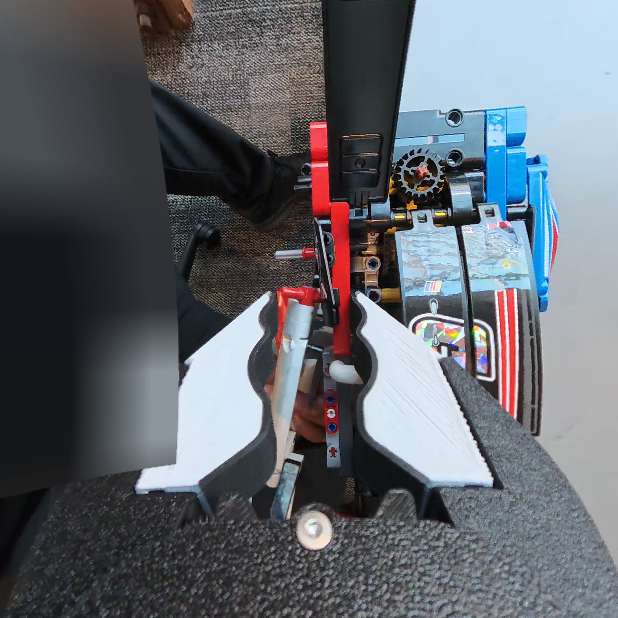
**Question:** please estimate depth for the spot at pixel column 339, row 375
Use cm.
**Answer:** Around 13.0 centimeters.

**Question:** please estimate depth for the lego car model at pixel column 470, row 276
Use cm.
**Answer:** Around 12.1 centimeters.

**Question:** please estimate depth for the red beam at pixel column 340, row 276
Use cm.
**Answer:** Around 13.6 centimeters.

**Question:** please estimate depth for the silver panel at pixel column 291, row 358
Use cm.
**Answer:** Around 13.5 centimeters.

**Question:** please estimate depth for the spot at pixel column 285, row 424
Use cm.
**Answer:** Around 13.4 centimeters.

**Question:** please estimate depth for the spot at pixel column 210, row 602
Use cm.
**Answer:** Around 4.2 centimeters.

